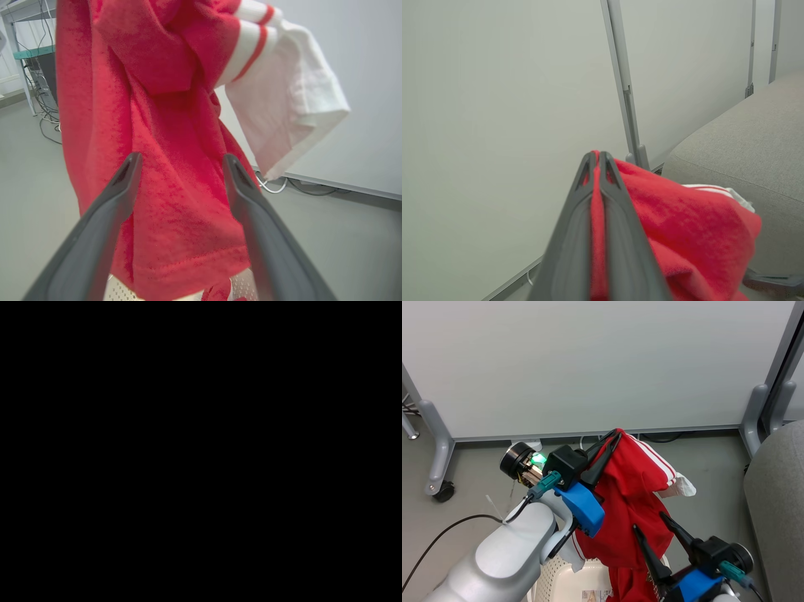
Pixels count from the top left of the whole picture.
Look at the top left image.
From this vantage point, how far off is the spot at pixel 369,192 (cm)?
About 63.9 centimetres.
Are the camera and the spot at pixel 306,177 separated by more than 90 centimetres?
no
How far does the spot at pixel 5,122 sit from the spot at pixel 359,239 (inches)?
Around 92.2 inches, point to point.
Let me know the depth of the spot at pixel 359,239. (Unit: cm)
Close to 58.5 centimetres.
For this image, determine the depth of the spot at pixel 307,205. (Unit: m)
Estimated at 0.696 metres.
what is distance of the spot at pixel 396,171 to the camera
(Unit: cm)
It's roughly 58.0 centimetres from the lens.
